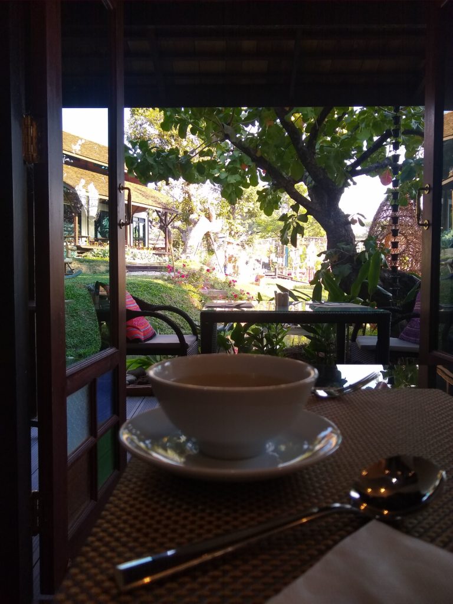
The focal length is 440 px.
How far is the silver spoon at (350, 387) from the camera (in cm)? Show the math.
Edge pixels: (314, 395), (378, 377)
Actual span parallel to the image plane ≈ 9.0 cm
Span in the image = √((378 - 314)² + (395 - 377)²) = 66 px
Depth = focal length × actual span / span in the image = 440 × 9.0 / 66 = 60.0 cm
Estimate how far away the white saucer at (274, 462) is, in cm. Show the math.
Edge pixels: (119, 438), (341, 444)
Actual span parallel to the image plane ≈ 17.2 cm
Span in the image = √((341 - 119)² + (444 - 438)²) = 222 px
Depth = focal length × actual span / span in the image = 440 × 17.2 / 222 = 34.1 cm
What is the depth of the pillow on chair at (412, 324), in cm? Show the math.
Edge pixels: (418, 291), (416, 344)
Actual span parallel to the image plane ≈ 40.1 cm
Span in the image = √((418 - 416)² + (344 - 291)²) = 53 px
Depth = focal length × actual span / span in the image = 440 × 40.1 / 53 = 332.9 cm
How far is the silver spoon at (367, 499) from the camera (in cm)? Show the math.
Edge pixels: (122, 588), (435, 465)
Actual span parallel to the image plane ≈ 22.1 cm
Span in the image = √((435 - 122)² + (588 - 465)²) = 336 px
Depth = focal length × actual span / span in the image = 440 × 22.1 / 336 = 28.9 cm
